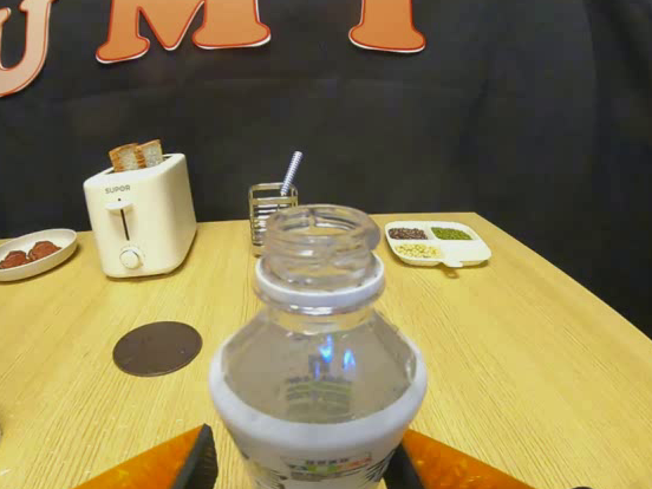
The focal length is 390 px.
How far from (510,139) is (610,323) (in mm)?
531

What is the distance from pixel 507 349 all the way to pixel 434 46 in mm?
654

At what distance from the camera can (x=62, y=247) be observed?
0.60m

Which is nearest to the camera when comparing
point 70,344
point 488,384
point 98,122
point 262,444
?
point 262,444

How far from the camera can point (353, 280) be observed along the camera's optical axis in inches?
3.39

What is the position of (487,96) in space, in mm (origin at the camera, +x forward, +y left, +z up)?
(703, -337, 357)

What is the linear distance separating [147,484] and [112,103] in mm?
806

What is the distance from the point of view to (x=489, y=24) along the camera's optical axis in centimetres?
63.3

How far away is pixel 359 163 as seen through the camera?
751 millimetres

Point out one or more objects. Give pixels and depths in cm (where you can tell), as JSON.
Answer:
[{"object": "clear plastic bottle", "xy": [319, 388]}, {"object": "divided dish", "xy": [437, 243], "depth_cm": 53.7}, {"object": "dark round coaster", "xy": [157, 347], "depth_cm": 33.1}, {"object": "white toaster", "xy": [137, 215], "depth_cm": 46.0}, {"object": "metal holder", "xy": [268, 203]}, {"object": "wooden table", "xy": [551, 377], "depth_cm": 28.5}]

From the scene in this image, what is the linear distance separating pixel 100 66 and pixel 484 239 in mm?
830

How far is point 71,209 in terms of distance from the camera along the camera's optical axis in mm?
755

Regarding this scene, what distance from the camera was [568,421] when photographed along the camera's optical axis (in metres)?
0.23

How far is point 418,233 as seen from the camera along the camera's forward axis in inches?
23.06

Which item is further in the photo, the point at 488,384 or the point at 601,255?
the point at 601,255

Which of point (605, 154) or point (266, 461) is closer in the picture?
point (266, 461)

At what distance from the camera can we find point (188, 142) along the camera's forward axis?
0.71 metres

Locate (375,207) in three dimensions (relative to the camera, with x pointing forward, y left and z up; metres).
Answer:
(0.794, -0.101, 0.089)
